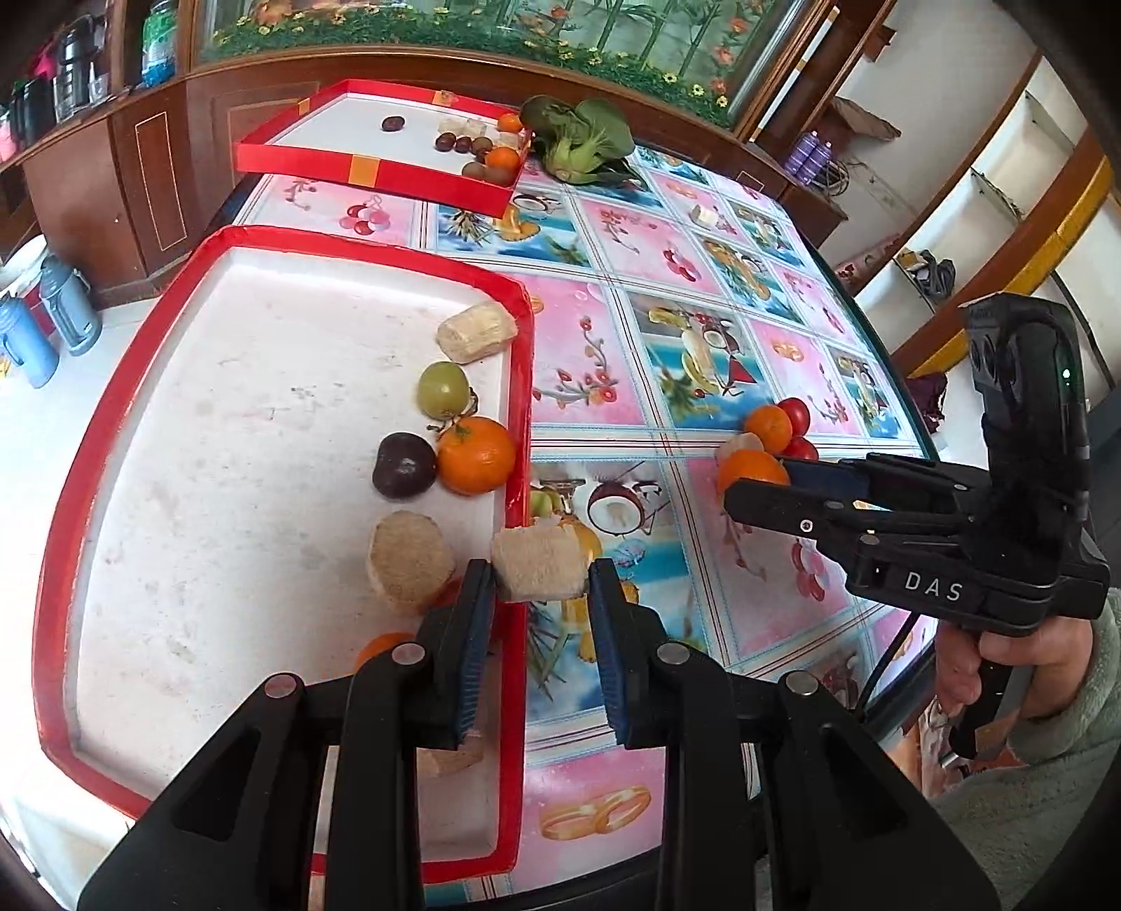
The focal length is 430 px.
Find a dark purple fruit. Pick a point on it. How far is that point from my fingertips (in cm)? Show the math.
Where the fingertips would meet: pixel (537, 572), depth ≈ 13.1 cm
Dark purple fruit: pixel (406, 460), depth ≈ 17.2 cm
Forward = object depth − fingertip depth = 17.2 − 13.1 = 4.1 cm
Right of the fingertips ≈ -5.4 cm
Down from the fingertips ≈ -3.5 cm
Total distance = √(forward² + right² + down²) = √(4.1² + (-5.4)² + (-3.5)²) = 7.6 cm
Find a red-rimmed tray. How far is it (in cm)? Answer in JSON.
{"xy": [219, 507], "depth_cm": 15.0}
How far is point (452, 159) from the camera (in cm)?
34.7
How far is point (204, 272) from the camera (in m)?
0.180
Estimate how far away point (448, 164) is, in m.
0.339
